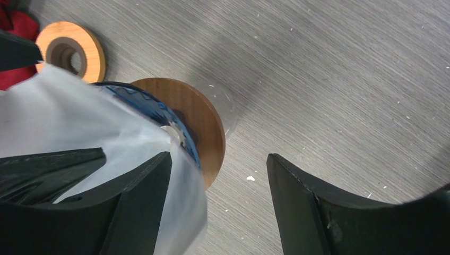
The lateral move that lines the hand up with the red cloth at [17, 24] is 27.2 cm to the left.
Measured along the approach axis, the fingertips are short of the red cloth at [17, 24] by 22.5 cm.
